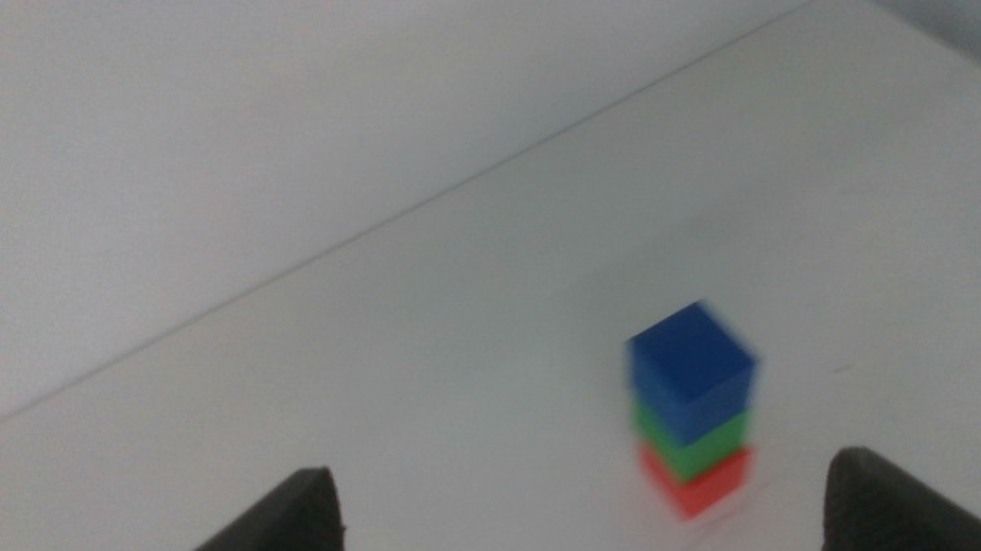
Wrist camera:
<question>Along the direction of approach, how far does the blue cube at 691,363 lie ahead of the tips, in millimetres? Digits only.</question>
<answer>280</answer>
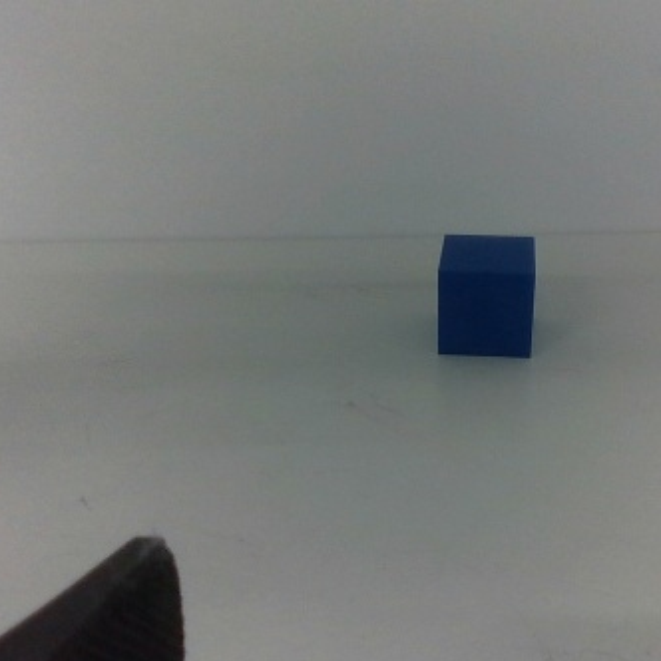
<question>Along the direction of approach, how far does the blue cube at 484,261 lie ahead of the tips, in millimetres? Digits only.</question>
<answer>363</answer>
